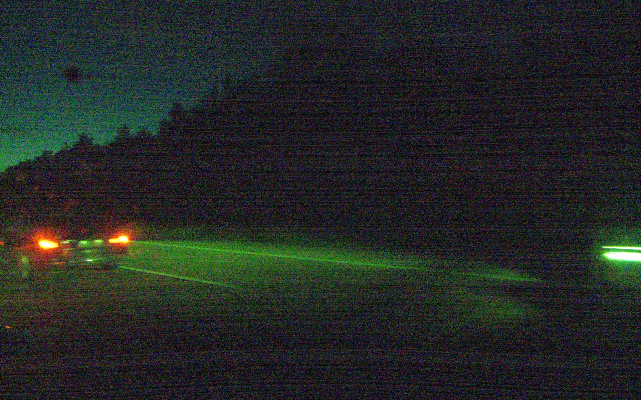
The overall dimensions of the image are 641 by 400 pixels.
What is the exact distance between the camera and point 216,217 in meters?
22.7

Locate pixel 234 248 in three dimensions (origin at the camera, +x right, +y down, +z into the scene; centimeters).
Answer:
(-342, 160, 1295)

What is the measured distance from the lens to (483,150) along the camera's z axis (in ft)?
60.7

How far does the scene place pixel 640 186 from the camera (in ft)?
39.8

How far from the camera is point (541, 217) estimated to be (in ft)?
41.4

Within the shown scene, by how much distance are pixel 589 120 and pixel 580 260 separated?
42.1 ft

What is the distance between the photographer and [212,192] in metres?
26.7

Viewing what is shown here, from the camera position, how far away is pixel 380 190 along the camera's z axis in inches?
705

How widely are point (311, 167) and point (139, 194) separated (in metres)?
19.5

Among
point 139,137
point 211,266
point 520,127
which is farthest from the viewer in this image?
point 139,137

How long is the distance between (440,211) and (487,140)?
23.7ft

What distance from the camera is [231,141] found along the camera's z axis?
102ft

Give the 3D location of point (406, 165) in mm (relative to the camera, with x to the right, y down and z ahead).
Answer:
(5741, -2640, 21948)

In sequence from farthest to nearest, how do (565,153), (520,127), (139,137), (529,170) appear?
(139,137) → (520,127) → (565,153) → (529,170)

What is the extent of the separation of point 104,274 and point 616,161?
18.8 metres

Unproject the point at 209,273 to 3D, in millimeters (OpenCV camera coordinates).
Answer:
(-2655, 1535, 7780)

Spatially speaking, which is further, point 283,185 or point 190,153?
point 190,153

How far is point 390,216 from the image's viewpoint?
633 inches

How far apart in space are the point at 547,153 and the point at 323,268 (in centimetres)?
1495

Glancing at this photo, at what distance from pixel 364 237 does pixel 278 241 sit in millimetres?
3955

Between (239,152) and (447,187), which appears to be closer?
(447,187)

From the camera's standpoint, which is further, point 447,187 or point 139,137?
point 139,137

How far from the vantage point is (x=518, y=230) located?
34.9 feet
